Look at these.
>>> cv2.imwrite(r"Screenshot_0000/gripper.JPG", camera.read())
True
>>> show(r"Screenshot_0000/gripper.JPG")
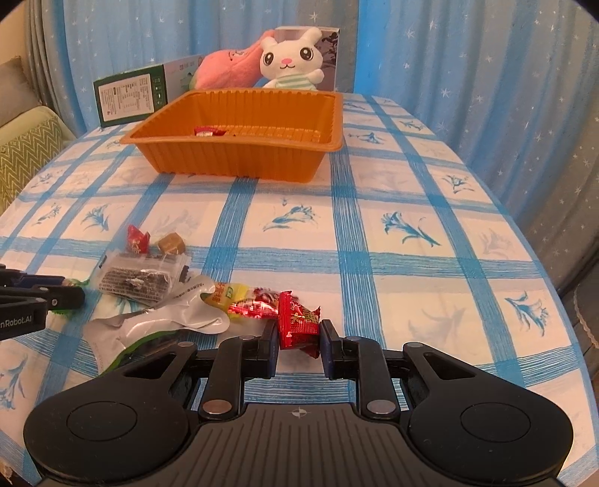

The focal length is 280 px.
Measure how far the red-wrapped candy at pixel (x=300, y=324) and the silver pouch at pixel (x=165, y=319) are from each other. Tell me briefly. approx 0.099 metres
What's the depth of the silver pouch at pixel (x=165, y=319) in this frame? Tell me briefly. Roughly 0.172 metres from the viewpoint.
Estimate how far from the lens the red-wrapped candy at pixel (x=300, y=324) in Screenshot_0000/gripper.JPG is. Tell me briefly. The depth is 0.135 metres.
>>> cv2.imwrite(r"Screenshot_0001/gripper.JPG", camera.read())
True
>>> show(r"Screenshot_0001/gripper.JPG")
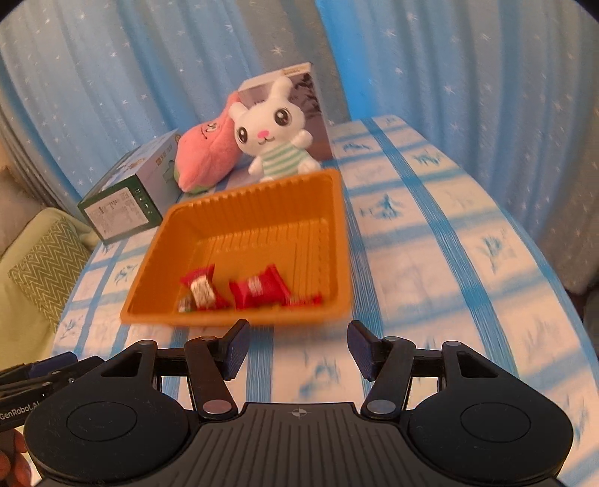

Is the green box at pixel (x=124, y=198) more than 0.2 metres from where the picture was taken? yes
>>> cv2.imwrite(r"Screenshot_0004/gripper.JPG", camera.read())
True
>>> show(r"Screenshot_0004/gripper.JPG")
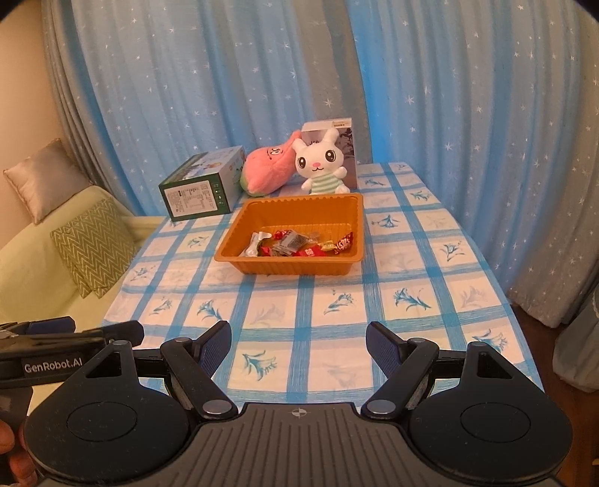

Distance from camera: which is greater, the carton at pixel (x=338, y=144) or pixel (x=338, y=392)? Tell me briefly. The carton at pixel (x=338, y=144) sits farther back.
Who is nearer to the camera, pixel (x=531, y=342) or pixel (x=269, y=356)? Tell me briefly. The closer one is pixel (x=269, y=356).
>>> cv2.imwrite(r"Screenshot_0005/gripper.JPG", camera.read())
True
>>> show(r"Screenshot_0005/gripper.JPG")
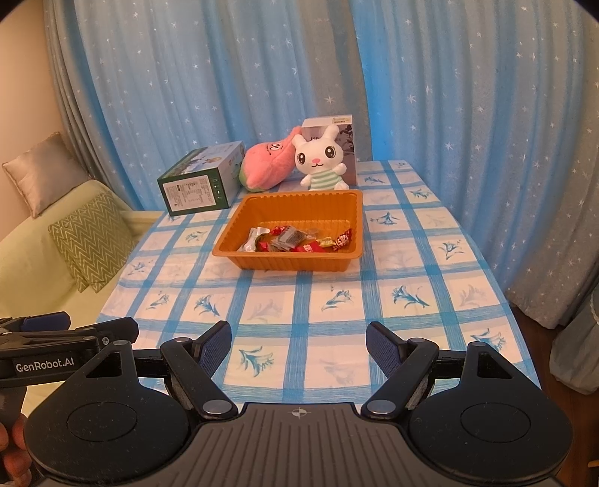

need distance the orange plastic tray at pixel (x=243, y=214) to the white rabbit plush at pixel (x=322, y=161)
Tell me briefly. Estimated: 0.230 metres.
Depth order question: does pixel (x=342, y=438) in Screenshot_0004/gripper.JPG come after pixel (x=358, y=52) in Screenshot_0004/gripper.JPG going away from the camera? no
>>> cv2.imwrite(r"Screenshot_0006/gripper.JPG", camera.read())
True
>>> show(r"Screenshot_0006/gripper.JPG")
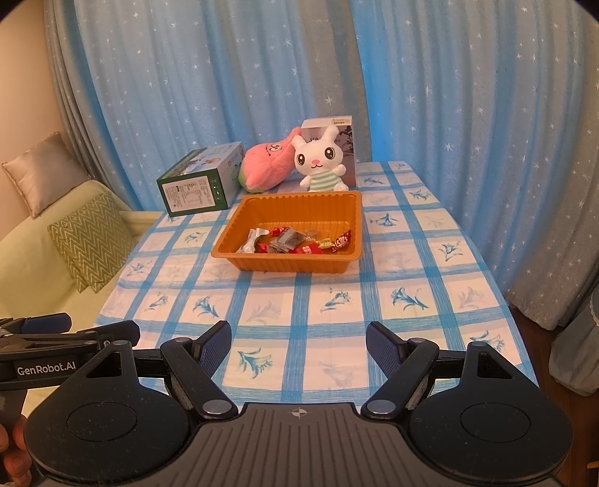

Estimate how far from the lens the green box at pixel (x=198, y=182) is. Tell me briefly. Roughly 0.724 metres.
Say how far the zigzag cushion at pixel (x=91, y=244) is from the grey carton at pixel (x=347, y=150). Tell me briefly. I'd say 1.230 metres.
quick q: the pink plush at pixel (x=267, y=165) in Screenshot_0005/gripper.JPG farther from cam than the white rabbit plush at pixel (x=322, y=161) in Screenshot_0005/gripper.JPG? yes
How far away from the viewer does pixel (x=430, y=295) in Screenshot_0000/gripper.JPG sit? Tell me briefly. Pixel (x=430, y=295) in Screenshot_0000/gripper.JPG sits about 0.217 metres away.
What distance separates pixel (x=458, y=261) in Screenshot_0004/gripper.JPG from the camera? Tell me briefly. It's 0.483 metres away.
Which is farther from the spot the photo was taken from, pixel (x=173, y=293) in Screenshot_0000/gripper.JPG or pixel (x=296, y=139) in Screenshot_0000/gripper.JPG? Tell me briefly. It would be pixel (x=296, y=139) in Screenshot_0000/gripper.JPG.
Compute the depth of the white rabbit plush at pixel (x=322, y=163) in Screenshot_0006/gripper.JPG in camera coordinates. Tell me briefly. Around 0.655 metres.
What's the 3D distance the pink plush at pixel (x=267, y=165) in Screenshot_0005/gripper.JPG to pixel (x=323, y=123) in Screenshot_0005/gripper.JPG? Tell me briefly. Estimated: 0.195 metres.
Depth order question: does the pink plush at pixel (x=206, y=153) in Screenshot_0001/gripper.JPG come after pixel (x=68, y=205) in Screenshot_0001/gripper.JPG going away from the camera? no
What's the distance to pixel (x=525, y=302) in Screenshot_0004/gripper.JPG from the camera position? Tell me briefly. That's 1.091 metres.
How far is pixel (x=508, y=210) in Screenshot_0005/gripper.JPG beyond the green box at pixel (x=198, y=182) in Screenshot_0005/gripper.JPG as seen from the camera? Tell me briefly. Approximately 0.121 metres.
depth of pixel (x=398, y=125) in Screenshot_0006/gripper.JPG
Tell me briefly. Around 0.827 metres.
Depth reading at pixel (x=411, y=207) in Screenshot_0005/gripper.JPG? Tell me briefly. The camera is 0.640 metres from pixel (x=411, y=207) in Screenshot_0005/gripper.JPG.
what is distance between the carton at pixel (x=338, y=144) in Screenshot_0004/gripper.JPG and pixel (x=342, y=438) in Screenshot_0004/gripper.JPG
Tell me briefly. About 0.733 metres apart.
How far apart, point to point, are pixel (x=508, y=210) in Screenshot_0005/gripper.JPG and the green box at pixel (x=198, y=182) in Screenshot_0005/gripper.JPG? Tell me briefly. About 1.096 metres.
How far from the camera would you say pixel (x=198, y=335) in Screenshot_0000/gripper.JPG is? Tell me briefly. Close to 0.185 metres.
